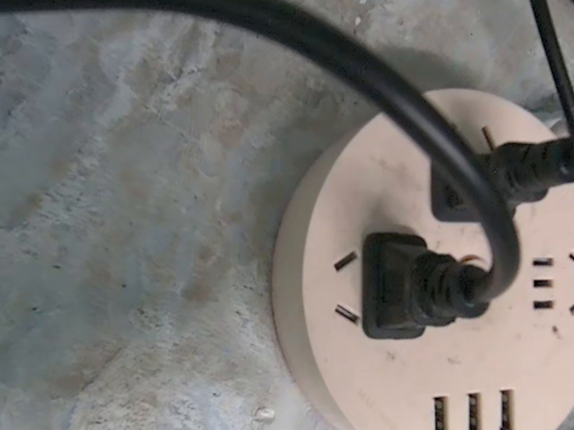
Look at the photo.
Not the pixel distance, the real one: how far is the peach hub at <380, 391> from the point at <189, 201>? Roughly is fine. Don't use digits.
seventy-seven millimetres
Estimate the depth separation of the point at <290, 103> relative to the point at <404, 397>. Roughly is fine. Don't use digits.
thirty-three millimetres
Between the point at <412, 22> and the point at <271, 91>, what's the distance? Roughly is fine. Don't use digits.
fifty-seven millimetres
